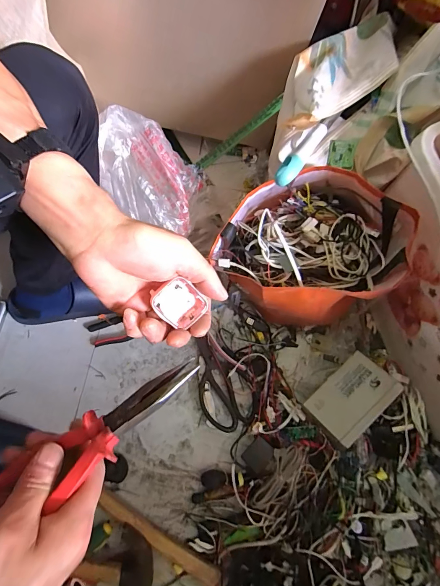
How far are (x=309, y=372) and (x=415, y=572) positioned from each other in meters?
0.360

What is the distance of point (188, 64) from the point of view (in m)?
0.618

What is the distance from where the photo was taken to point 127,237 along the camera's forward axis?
0.241 metres

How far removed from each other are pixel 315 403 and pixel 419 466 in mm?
231

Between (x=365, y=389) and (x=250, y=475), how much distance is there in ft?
0.851

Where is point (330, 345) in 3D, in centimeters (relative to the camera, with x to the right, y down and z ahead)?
(20.8, 9.8, 70.2)

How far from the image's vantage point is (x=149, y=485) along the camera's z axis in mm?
613

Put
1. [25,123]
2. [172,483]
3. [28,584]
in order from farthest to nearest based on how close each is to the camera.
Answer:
[172,483] → [25,123] → [28,584]

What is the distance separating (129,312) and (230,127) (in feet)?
2.001

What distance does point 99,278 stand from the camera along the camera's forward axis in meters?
0.258

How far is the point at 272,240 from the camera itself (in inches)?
22.37

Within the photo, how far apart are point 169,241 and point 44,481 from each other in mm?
196

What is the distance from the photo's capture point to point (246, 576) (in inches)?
22.31

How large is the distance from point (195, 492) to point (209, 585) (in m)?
0.137

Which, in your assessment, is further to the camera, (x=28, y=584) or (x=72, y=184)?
(x=72, y=184)

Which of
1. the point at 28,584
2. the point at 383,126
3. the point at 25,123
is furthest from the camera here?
the point at 383,126

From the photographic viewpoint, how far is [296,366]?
0.710 metres

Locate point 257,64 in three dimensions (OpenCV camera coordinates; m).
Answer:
(0.060, -0.434, 0.605)

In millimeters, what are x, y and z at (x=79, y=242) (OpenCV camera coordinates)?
(-116, -42, 246)

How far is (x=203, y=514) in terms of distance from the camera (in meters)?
0.611

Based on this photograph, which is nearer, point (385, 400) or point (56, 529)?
point (56, 529)

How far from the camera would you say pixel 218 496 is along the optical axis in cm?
62.3
